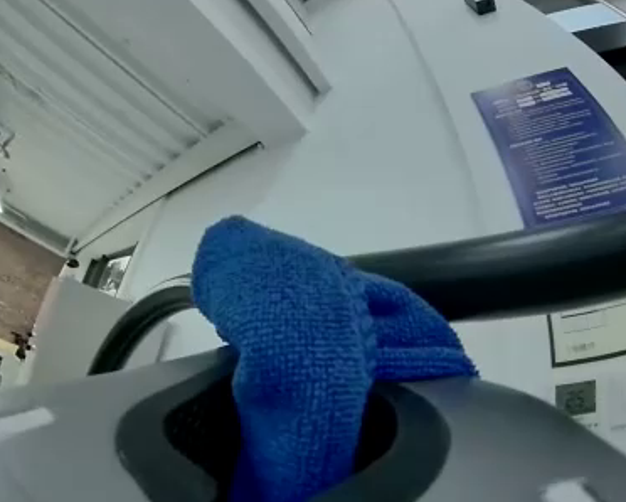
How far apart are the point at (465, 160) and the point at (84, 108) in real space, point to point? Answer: They're about 212.5 cm apart.
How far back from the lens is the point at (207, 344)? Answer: Looks like 76.7 cm.
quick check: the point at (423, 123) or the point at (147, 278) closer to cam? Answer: I'd say the point at (423, 123).
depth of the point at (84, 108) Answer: 116.3 cm from the camera.
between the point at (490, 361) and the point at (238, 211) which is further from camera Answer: Probably the point at (238, 211).
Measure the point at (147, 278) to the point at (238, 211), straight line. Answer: Somewhere around 77.9 cm.
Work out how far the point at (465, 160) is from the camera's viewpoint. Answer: Looks like 53.2 cm.
